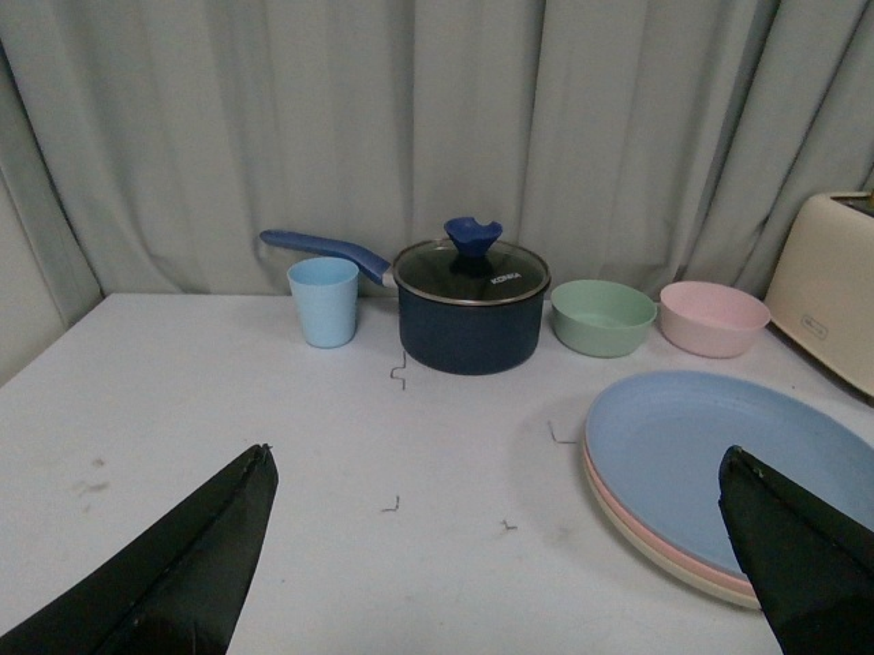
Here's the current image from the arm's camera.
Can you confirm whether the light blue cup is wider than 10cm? no
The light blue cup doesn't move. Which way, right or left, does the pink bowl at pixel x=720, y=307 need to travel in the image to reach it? left
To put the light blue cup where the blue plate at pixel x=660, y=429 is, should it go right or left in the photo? right
